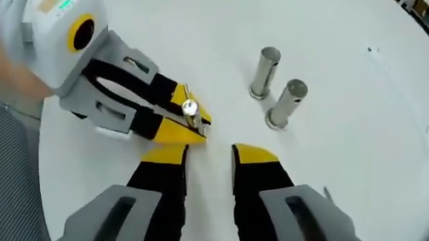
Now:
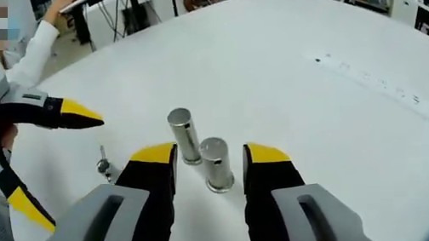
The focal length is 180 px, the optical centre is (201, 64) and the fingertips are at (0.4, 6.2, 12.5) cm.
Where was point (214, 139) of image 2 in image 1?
[298, 81]
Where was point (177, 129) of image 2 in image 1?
[264, 64]
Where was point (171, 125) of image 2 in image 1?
[261, 58]
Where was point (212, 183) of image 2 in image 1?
[272, 119]
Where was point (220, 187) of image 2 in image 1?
[277, 125]
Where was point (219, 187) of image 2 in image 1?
[276, 124]
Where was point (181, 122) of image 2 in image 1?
[272, 59]
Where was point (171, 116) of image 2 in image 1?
[265, 51]
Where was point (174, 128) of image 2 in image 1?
[263, 61]
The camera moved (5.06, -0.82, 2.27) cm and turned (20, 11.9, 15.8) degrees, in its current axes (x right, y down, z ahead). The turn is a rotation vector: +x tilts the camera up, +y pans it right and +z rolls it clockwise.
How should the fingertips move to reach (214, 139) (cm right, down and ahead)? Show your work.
Same point in image 1: (298, 81)
Lens distortion: too large to triangulate
Depth ≈ 11.6 cm
Right of the camera ≈ 0.9 cm
Down from the camera ≈ 5.2 cm
Offset = (right, down, depth) − fingertips = (0.9, 5.2, 11.6) − (0.4, 6.2, 12.5) = (0.5, -1.0, -0.9) cm
Between the fingers? maybe
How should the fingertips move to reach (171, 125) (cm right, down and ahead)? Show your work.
Same point in image 1: (261, 58)
Lens distortion: too large to triangulate
Depth ≈ 13.8 cm
Right of the camera ≈ -2.4 cm
Down from the camera ≈ 5.0 cm
Offset = (right, down, depth) − fingertips = (-2.4, 5.0, 13.8) − (0.4, 6.2, 12.5) = (-2.8, -1.2, 1.3) cm
Between the fingers? maybe
